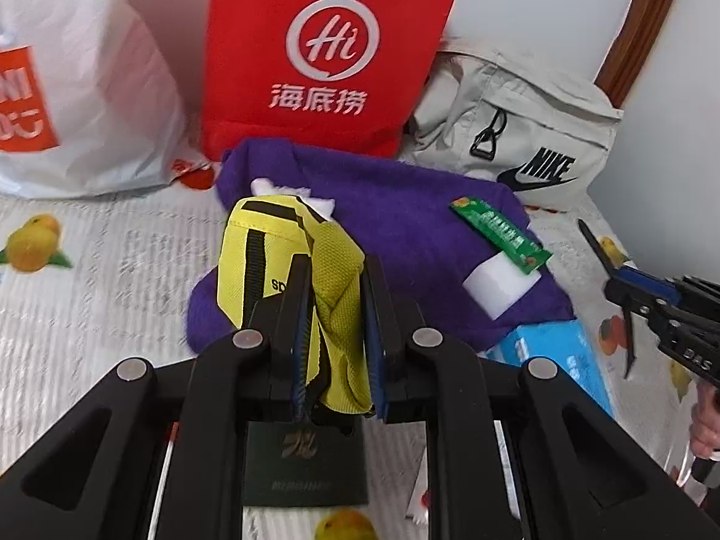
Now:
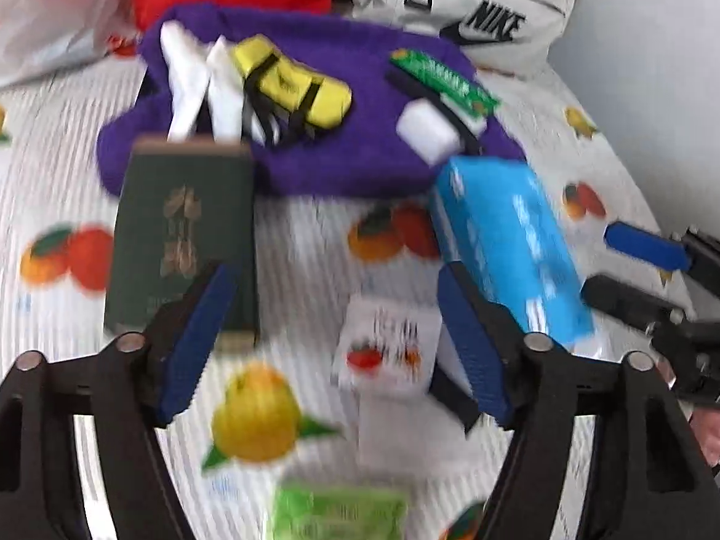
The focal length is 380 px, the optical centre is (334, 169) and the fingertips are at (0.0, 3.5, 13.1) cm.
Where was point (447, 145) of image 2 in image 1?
[507, 301]
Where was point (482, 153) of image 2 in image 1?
[539, 313]
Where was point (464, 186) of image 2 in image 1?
[528, 351]
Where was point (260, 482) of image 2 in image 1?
out of view
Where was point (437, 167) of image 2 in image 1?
[499, 324]
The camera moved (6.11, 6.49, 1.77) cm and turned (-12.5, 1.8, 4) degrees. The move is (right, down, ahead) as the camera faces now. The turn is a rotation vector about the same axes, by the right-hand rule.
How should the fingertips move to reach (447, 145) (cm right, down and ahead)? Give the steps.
Match in image 1: (507, 301)
Lens distortion: too large to triangulate
Depth by eye ≈ 31.4 cm
Right of the camera ≈ 9.7 cm
Down from the camera ≈ -2.1 cm
Offset = (right, down, depth) - fingertips = (9.7, -2.1, 31.4) - (0.0, 3.5, 13.1) = (9.7, -5.6, 18.3) cm
Between the fingers? no
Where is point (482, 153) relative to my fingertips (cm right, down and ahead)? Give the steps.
Match in image 1: (539, 313)
Lens distortion: too large to triangulate
Depth by eye ≈ 31.5 cm
Right of the camera ≈ 13.0 cm
Down from the camera ≈ -1.4 cm
Offset = (right, down, depth) - fingertips = (13.0, -1.4, 31.5) - (0.0, 3.5, 13.1) = (13.0, -4.9, 18.4) cm
Between the fingers? no
